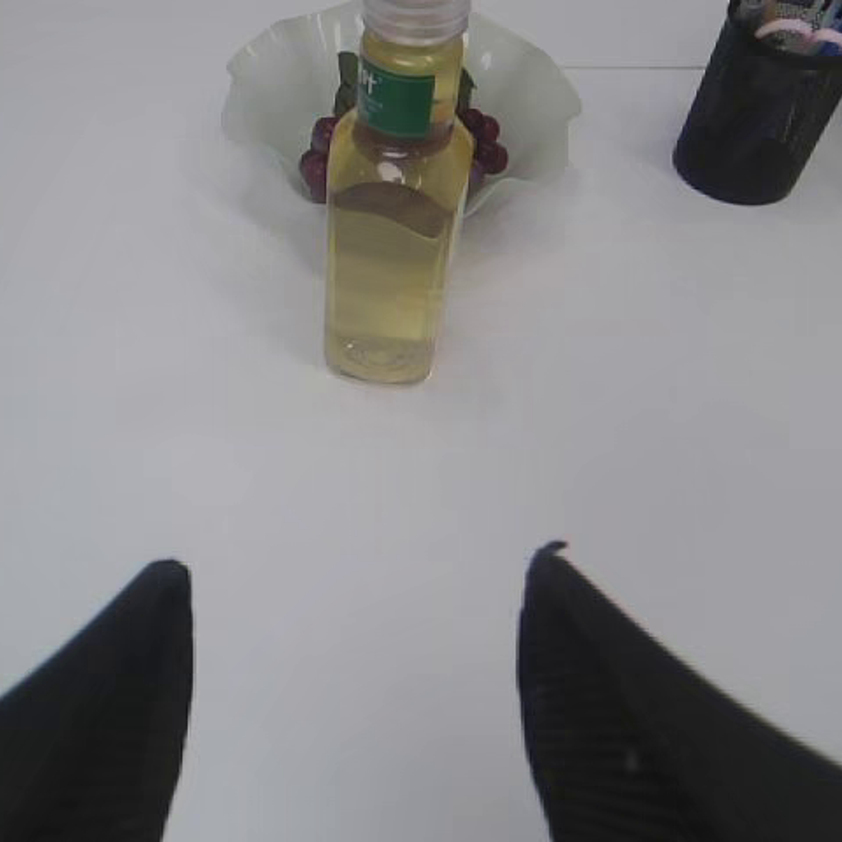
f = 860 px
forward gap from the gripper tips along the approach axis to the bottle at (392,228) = 268 mm
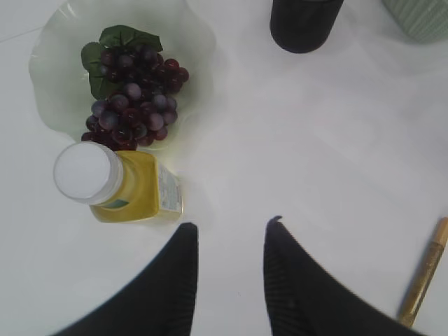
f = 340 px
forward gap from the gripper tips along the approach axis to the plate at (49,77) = 317 mm
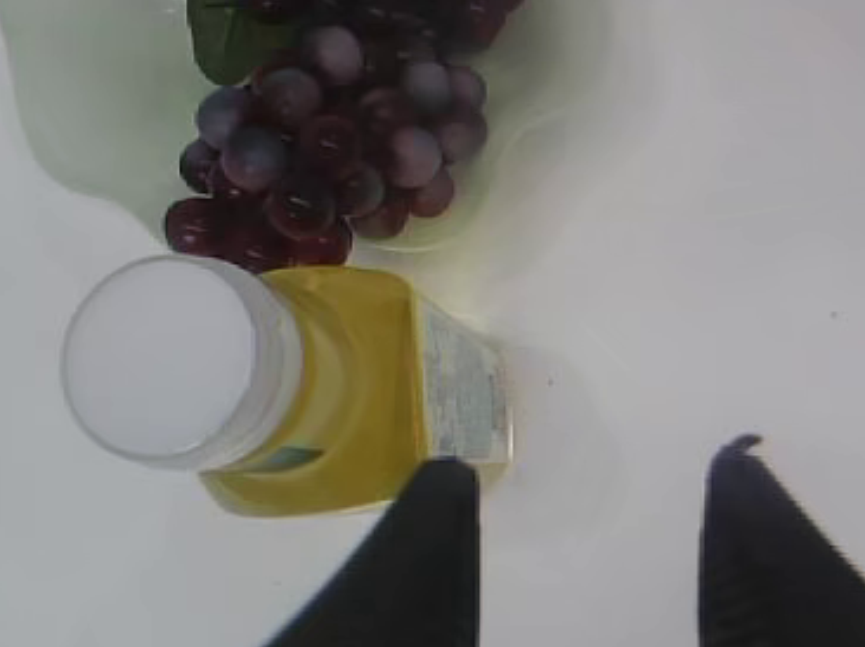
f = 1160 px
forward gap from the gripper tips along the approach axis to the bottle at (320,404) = 114 mm
